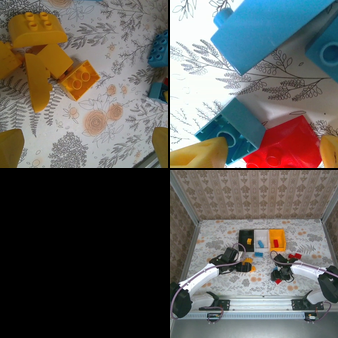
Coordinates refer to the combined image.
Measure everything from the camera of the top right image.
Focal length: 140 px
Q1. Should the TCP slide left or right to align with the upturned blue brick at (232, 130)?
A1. Left

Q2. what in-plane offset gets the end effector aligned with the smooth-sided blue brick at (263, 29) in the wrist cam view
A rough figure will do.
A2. Left 0 inches, up 3 inches

